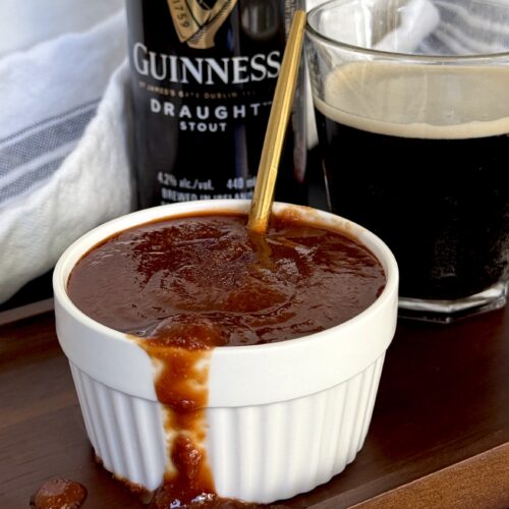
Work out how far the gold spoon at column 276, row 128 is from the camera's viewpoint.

439 mm.

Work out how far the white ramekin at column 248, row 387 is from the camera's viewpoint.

371 mm.

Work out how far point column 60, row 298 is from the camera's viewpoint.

387 mm.

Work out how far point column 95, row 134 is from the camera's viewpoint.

507 mm.

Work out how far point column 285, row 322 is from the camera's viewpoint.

381 mm.

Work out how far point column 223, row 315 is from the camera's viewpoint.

384 mm.

